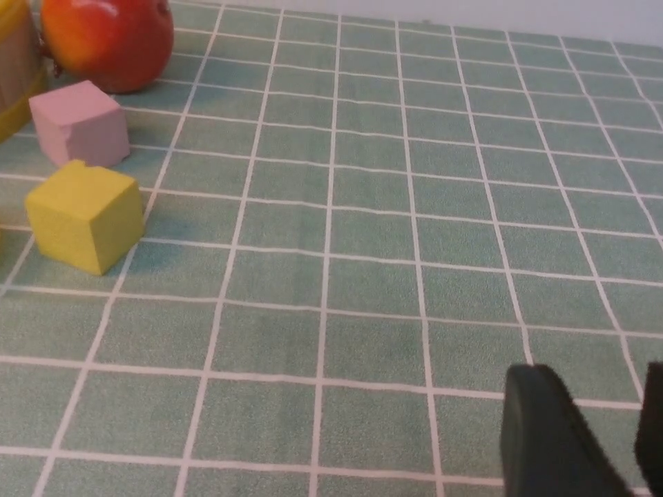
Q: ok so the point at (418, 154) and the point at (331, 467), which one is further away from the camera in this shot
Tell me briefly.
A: The point at (418, 154).
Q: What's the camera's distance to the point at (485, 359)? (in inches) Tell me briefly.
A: Maybe 11.1 inches.
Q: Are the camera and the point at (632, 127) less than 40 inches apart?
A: Yes.
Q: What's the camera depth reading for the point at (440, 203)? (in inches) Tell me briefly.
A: 14.3 inches, roughly.
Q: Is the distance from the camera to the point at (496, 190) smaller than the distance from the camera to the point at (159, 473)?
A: No.
